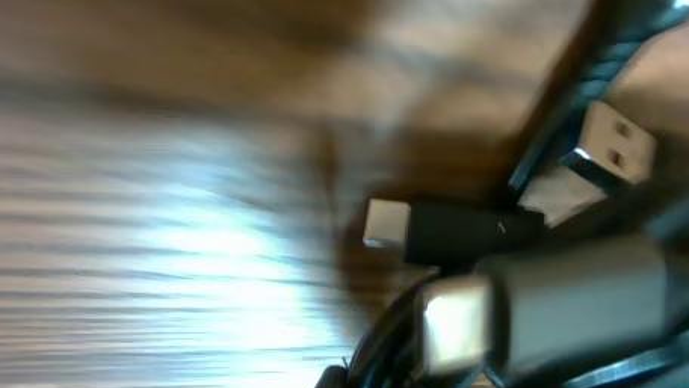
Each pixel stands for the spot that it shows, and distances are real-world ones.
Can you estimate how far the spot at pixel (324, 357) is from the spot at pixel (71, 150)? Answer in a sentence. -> Taking depth into account, the spot at pixel (71, 150) and the spot at pixel (324, 357) are 6.8 centimetres apart.
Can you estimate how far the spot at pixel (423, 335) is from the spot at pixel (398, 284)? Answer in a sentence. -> Taking depth into account, the spot at pixel (398, 284) and the spot at pixel (423, 335) are 2.9 centimetres apart.
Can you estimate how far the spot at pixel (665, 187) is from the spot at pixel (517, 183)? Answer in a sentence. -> Taking depth into account, the spot at pixel (517, 183) and the spot at pixel (665, 187) are 2.3 centimetres apart.
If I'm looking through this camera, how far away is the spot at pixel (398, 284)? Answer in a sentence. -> In this image, the depth of the spot at pixel (398, 284) is roughly 10.0 centimetres.
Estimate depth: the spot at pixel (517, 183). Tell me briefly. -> The depth of the spot at pixel (517, 183) is 8.4 centimetres.
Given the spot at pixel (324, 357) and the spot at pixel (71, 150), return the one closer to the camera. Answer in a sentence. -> For the spot at pixel (324, 357) versus the spot at pixel (71, 150), closer to the camera is the spot at pixel (71, 150).
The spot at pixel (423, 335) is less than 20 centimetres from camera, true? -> Yes
